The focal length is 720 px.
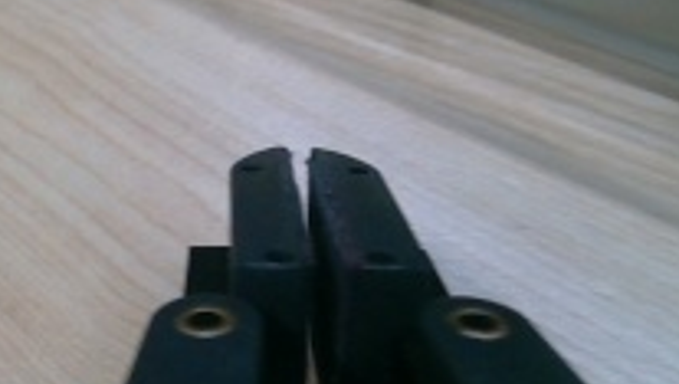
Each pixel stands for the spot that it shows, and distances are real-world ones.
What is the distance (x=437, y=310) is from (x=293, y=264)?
1.6 centimetres

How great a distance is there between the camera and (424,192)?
132 mm

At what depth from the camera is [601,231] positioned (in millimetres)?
126

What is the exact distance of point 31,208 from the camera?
0.439 ft

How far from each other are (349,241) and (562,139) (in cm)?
6.9

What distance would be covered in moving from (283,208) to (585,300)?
2.25 inches

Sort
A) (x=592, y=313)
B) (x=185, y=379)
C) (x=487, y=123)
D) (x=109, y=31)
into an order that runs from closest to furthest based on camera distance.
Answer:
(x=185, y=379), (x=592, y=313), (x=487, y=123), (x=109, y=31)

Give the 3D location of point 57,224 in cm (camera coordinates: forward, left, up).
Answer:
(13.2, 5.4, -0.6)

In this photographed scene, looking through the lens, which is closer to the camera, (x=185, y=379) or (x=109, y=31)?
(x=185, y=379)

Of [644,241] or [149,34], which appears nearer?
[644,241]

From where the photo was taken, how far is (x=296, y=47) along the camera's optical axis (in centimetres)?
15.3

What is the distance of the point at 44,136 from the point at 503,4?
101 mm

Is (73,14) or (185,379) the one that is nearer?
(185,379)

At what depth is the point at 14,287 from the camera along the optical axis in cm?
12.5

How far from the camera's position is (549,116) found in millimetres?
139

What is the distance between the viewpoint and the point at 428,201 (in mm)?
131

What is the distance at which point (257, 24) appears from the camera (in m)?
0.158

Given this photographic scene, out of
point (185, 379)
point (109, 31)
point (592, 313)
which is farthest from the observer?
point (109, 31)

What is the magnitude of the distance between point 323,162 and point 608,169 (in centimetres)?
5.8

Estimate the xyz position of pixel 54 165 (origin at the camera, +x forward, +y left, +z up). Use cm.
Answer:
(13.9, 5.8, 0.5)

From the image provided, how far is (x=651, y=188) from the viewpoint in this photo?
0.130 m

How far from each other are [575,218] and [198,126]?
0.236ft

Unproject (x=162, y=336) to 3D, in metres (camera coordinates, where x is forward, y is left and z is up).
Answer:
(0.067, 0.017, -0.014)
